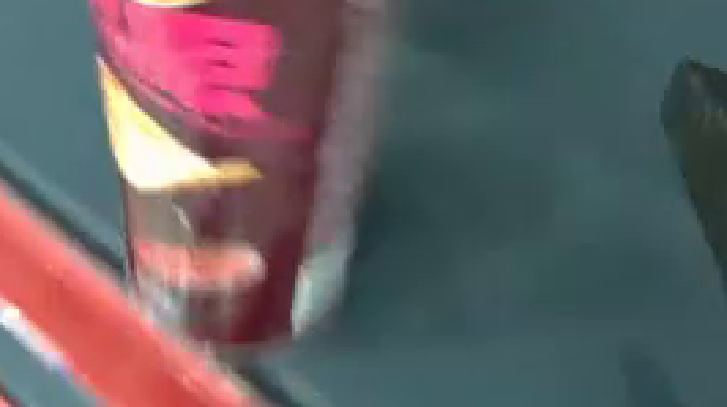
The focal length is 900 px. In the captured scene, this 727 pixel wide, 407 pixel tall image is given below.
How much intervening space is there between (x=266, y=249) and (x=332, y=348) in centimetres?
7.6

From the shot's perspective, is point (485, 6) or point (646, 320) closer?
point (646, 320)

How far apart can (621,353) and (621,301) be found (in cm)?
1.7

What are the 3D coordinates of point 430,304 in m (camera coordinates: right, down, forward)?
(0.018, 0.030, 0.276)

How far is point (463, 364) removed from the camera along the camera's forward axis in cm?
26.7

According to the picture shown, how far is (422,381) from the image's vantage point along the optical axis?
26.2 cm

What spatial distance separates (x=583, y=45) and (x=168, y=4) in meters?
0.238

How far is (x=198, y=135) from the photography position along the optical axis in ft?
0.525

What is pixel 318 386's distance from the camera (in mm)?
256

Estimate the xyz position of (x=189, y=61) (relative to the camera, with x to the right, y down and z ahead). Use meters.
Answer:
(-0.028, -0.023, 0.144)

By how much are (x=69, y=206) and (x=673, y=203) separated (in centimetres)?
19.4

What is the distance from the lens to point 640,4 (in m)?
0.360

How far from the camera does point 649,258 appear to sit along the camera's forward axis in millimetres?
296

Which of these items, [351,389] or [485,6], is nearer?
[351,389]

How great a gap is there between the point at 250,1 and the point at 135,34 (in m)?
0.024

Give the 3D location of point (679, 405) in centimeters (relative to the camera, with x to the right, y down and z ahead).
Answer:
(8.6, 5.6, 27.1)

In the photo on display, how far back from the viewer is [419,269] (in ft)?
0.924

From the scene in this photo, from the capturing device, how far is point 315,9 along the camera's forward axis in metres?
0.137

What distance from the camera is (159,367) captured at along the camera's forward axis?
0.855ft

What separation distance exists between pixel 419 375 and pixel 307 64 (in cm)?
13.7
